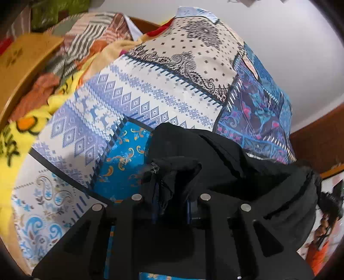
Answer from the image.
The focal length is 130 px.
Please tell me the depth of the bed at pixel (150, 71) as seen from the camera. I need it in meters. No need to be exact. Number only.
0.21

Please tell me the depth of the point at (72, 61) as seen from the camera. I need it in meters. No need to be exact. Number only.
0.28

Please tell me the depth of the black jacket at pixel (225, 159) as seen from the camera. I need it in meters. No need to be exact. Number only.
0.17

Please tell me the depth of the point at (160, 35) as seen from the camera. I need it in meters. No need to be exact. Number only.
0.22

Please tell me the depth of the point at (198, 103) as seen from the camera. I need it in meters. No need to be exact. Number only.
0.23

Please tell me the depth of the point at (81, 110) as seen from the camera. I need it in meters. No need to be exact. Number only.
0.14

